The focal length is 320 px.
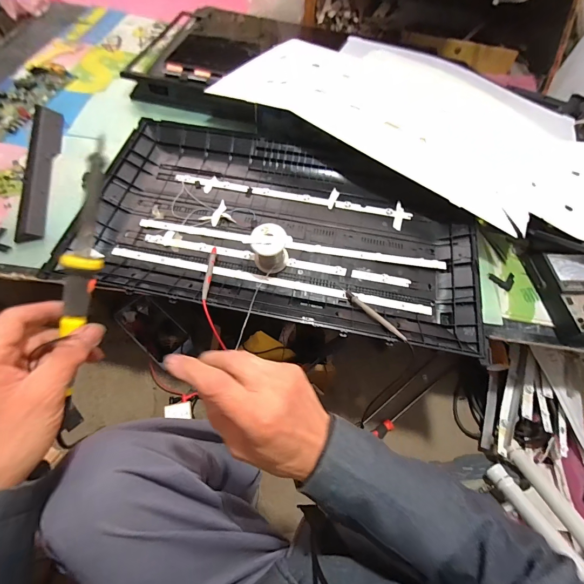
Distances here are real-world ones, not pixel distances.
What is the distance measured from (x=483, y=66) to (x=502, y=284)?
904mm

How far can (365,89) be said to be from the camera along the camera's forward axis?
2.347 ft

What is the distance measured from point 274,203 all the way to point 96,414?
612 millimetres

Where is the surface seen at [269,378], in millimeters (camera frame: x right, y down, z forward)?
(-19, 71, 263)

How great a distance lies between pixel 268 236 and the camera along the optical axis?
0.53 m

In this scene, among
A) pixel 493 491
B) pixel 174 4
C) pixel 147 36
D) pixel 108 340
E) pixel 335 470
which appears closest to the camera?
pixel 335 470

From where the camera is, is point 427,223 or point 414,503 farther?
point 427,223

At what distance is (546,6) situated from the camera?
101.9 centimetres

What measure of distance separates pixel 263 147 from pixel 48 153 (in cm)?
46.1

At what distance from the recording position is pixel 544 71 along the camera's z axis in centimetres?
113.0

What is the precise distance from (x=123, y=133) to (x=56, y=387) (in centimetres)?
70.2

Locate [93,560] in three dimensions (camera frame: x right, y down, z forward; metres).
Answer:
(-0.159, 0.216, 0.257)

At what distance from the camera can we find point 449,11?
1.10 metres

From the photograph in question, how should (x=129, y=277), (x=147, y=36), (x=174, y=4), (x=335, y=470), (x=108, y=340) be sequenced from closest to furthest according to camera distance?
(x=335, y=470), (x=129, y=277), (x=108, y=340), (x=147, y=36), (x=174, y=4)

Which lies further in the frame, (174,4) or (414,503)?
(174,4)

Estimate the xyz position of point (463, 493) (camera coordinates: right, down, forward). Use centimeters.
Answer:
(15.7, 18.4, 29.2)

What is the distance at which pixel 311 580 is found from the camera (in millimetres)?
293

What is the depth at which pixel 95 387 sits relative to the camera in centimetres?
74.0

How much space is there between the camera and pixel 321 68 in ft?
2.60

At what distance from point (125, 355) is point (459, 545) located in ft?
2.47

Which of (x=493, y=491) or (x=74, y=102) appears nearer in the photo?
(x=493, y=491)

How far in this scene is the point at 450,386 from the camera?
2.637 ft

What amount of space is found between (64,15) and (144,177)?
809mm
